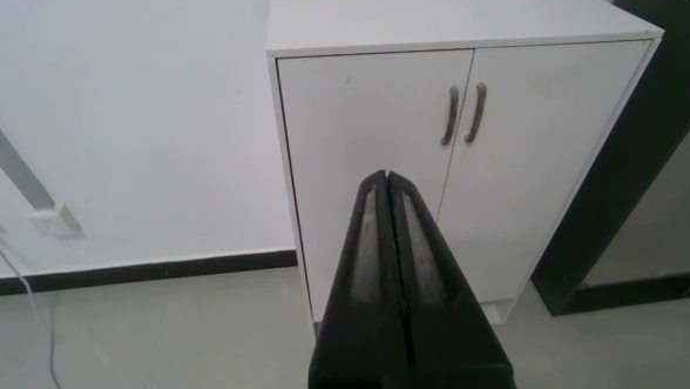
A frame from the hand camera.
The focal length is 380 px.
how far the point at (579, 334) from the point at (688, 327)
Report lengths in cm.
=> 35.5 cm.
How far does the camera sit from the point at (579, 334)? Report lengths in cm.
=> 111.3 cm.
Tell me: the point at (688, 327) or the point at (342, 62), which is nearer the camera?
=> The point at (342, 62).
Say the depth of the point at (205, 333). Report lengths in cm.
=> 110.3 cm.
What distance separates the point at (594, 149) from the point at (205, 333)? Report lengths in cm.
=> 105.8 cm.
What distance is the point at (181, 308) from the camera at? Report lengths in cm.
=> 115.4 cm.
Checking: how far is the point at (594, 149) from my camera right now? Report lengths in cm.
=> 67.9 cm.
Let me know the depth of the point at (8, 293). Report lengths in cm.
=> 118.2 cm.
